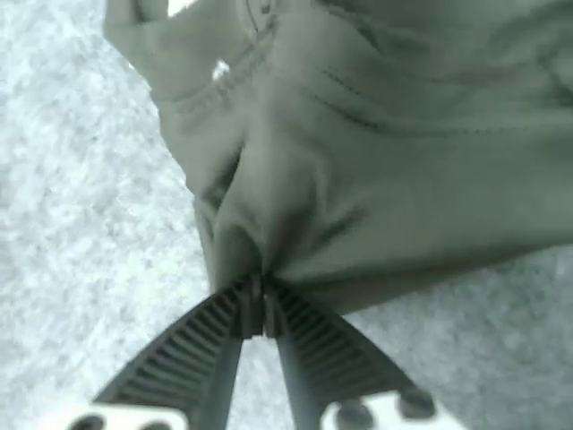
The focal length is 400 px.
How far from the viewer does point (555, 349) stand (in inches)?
4.72

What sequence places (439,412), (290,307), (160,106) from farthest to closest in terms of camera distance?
(160,106), (290,307), (439,412)

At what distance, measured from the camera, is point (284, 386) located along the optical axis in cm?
13.3

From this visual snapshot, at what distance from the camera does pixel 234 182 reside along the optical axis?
0.124 meters

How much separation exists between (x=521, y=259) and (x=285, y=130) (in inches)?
3.06

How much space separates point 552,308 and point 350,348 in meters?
0.069

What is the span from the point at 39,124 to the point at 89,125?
19 mm

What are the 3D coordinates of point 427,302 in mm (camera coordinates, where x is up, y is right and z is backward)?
(-27, 44, -124)

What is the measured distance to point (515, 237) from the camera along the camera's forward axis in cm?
11.2

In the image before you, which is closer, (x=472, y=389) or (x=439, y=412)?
(x=439, y=412)

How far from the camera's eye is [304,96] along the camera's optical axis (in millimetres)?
118

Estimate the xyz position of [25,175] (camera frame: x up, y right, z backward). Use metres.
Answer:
(0.014, -0.091, -0.143)

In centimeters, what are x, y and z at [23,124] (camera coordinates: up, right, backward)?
(3.2, -9.1, -14.1)

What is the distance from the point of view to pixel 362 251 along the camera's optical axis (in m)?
0.118

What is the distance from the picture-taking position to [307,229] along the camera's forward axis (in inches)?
4.77

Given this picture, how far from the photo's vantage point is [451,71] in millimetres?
111

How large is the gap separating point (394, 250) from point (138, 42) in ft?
0.328

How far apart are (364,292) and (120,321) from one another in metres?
0.085

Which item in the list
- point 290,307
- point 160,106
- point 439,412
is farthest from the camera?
point 160,106

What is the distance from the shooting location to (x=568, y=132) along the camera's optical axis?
108 millimetres

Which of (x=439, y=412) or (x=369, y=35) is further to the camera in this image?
(x=369, y=35)

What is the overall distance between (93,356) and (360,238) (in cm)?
10.3

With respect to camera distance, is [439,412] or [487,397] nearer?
[439,412]
